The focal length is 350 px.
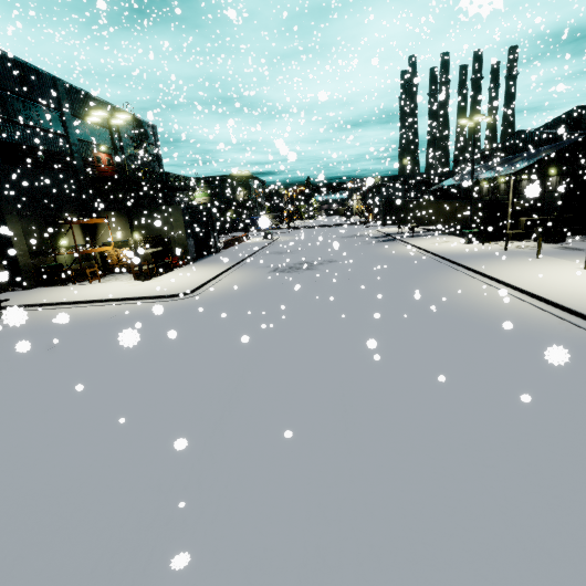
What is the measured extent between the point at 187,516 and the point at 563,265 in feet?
67.0

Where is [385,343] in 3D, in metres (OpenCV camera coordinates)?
(2.78, 1.52, 10.32)

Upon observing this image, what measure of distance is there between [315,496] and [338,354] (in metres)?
5.18

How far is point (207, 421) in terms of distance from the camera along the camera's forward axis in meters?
7.19

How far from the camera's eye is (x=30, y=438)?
23.9 ft

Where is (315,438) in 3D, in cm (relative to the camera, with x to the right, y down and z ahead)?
(42, 265, 625)

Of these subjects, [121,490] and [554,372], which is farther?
[554,372]

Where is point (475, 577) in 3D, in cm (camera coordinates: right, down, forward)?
(199, 310, 355)

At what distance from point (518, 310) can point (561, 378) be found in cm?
541

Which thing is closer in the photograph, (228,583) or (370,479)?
(228,583)

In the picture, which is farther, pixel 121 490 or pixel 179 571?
pixel 121 490

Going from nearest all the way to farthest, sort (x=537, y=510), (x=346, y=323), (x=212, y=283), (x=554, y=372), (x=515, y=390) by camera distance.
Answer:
(x=537, y=510) → (x=515, y=390) → (x=554, y=372) → (x=346, y=323) → (x=212, y=283)

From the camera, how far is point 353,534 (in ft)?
14.0

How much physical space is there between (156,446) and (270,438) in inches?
83.4

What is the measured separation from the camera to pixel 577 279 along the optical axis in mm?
14584

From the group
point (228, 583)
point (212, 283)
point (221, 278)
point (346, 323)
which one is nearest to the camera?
point (228, 583)

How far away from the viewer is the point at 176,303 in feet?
59.3

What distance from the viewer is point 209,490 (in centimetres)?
530

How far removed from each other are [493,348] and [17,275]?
27992mm

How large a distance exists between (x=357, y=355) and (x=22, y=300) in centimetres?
2066

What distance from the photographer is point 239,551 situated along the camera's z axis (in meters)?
4.23

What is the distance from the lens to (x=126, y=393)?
29.0 ft

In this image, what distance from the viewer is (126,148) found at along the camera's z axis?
38313 mm
